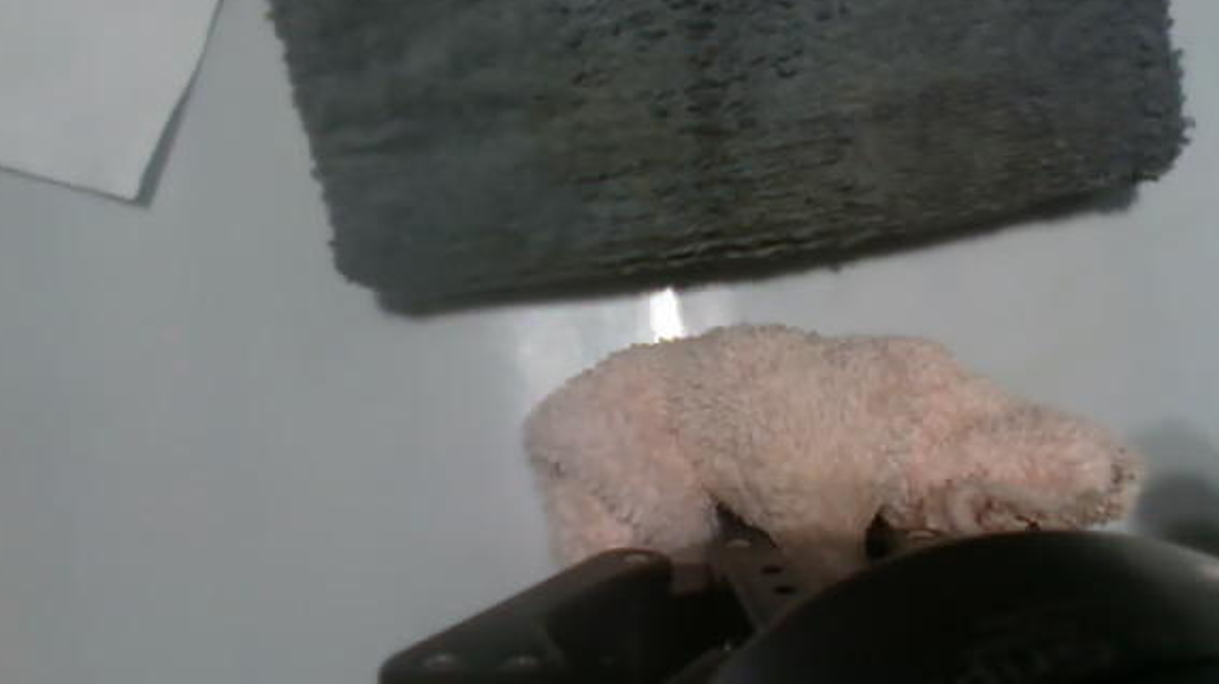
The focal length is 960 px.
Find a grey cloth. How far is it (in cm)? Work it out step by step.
Position in the image: (642, 99)
Opposite edges: (301, 112), (1181, 112)
Apparent size = 1181 - 301 = 880 px
Actual size ≈ 18.9 cm
Distance from the camera = focal length × actual size / apparent size = 960 × 18.9 / 880 = 20.6 cm
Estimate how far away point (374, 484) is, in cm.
23.8
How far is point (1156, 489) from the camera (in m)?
0.229
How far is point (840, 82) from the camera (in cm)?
20.6
